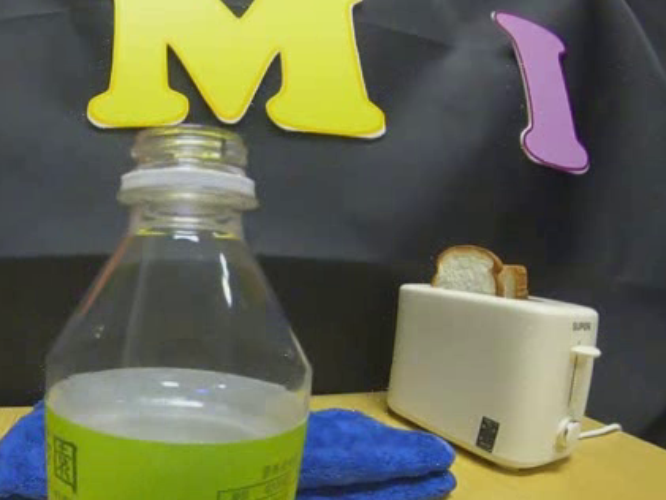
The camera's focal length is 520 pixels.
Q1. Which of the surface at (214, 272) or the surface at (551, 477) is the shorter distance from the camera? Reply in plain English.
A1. The surface at (214, 272) is nearer.

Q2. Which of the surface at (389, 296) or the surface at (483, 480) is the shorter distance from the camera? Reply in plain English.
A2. The surface at (483, 480) is nearer.

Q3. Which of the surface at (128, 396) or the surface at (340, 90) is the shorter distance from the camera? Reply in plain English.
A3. The surface at (128, 396) is nearer.

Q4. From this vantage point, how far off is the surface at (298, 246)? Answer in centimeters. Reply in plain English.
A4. Maybe 54 cm.

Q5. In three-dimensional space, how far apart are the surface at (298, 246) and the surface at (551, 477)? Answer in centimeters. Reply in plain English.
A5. About 35 cm.

